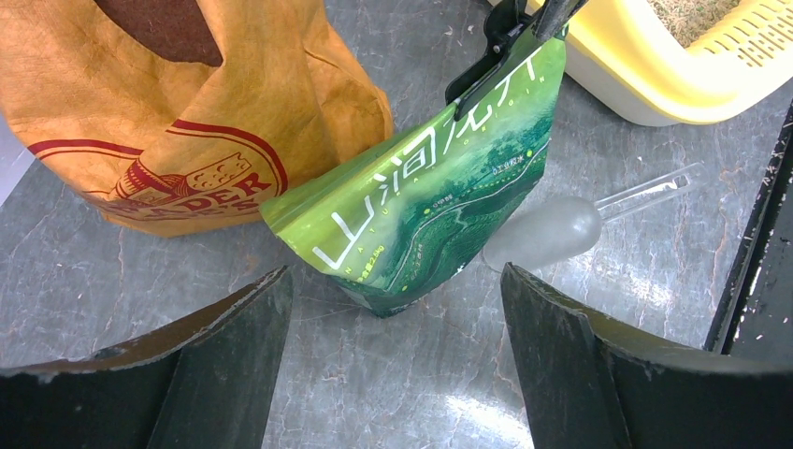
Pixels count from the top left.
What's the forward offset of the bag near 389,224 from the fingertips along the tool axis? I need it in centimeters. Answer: 8.0 cm
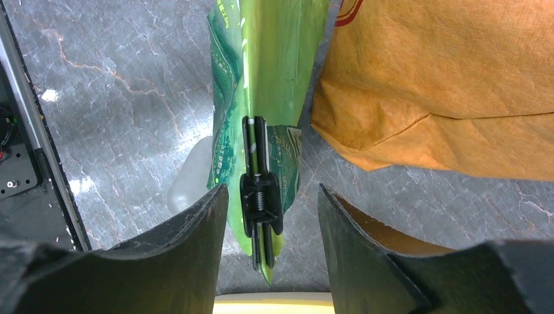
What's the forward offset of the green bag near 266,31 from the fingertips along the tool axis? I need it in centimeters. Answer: 10.0 cm
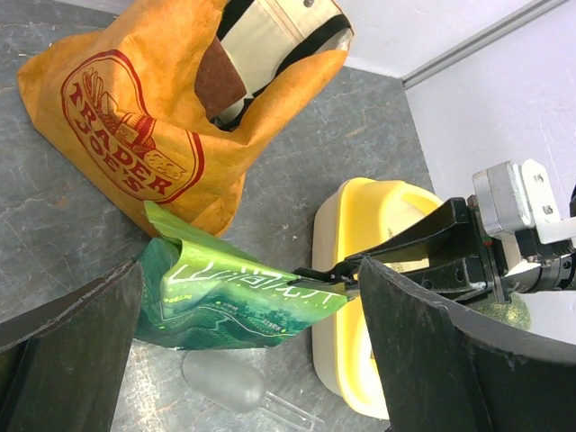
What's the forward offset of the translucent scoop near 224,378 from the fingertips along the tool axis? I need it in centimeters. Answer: 7.5 cm
